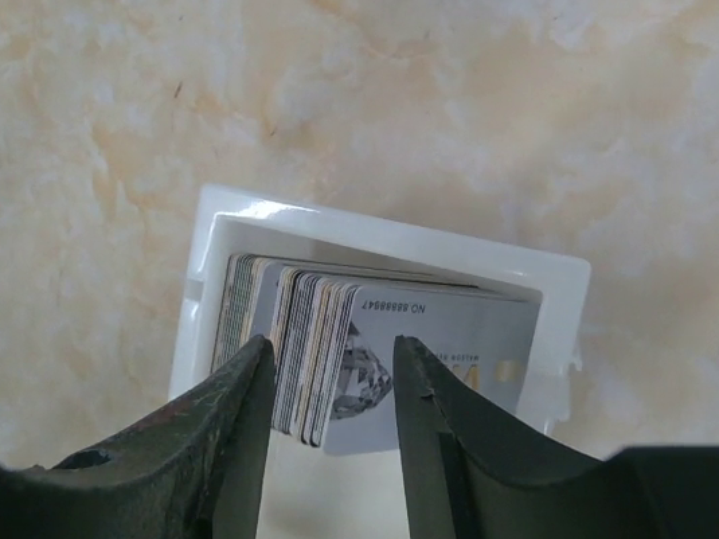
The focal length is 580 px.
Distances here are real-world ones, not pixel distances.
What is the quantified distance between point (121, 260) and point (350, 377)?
0.168 m

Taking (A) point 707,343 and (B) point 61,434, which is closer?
(A) point 707,343

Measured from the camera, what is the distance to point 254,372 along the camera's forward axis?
4.65 inches

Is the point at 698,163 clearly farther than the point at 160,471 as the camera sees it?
Yes

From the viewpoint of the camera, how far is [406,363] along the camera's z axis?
0.125 meters

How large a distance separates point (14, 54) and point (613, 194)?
30.9 centimetres

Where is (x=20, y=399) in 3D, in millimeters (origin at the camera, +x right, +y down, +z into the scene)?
(-190, 73, 321)

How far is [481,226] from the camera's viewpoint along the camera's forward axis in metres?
0.233

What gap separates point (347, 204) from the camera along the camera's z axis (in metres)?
0.251

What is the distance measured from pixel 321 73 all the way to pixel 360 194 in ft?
0.183

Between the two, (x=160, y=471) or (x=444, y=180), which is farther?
(x=444, y=180)

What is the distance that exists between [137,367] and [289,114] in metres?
0.148

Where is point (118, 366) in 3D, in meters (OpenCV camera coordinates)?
(-0.124, 0.050, 0.297)

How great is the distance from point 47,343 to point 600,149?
0.289m

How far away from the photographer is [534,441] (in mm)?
81

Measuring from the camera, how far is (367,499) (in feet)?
0.841

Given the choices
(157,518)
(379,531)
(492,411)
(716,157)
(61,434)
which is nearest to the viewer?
(157,518)

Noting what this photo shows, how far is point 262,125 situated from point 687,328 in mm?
191

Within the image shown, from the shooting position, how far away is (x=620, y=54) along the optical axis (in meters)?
0.213

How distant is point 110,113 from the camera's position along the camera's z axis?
28.9 cm

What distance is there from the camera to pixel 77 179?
298 millimetres

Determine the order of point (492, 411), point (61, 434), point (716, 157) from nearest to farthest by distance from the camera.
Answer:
1. point (492, 411)
2. point (716, 157)
3. point (61, 434)

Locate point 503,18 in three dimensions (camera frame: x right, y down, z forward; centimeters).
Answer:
(5.6, -9.8, 22.5)
